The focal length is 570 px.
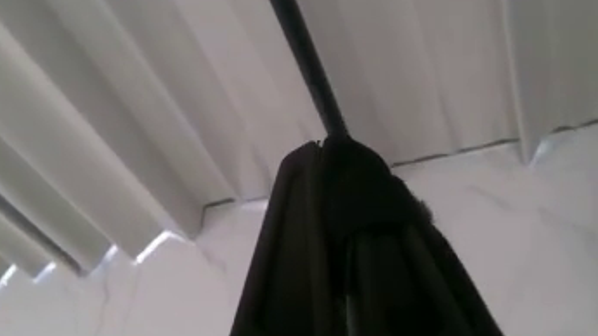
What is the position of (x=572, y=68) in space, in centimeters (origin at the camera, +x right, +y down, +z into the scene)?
(63.3, -23.0, 132.1)

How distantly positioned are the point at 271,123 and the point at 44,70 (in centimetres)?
55.7

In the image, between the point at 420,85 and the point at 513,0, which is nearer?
the point at 513,0

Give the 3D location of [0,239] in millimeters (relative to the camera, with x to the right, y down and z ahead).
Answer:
(-878, 213, 1612)

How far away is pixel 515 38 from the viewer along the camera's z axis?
1.227 metres

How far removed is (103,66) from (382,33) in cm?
64.9

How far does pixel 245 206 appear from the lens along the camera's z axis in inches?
63.54

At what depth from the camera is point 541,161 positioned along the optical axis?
54.80 inches

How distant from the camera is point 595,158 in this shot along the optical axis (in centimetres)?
135.0

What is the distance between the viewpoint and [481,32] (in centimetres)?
125.1

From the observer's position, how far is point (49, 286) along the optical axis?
167.1 centimetres

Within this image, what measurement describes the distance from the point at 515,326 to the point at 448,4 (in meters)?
0.686

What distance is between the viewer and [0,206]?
1.505m

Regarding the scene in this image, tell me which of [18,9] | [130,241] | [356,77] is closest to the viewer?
[18,9]

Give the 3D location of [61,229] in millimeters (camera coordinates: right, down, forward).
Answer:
(-675, 176, 1567)

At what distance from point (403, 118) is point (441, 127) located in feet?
0.335

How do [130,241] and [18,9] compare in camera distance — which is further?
[130,241]

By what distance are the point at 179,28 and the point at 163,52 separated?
0.266ft

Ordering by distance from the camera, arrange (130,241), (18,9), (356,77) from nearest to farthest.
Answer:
(18,9), (356,77), (130,241)

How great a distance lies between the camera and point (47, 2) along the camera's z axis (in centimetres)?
118.2

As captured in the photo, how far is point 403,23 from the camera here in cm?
124.4

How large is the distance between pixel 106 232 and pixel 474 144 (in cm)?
103.0

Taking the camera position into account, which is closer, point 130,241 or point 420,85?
point 420,85
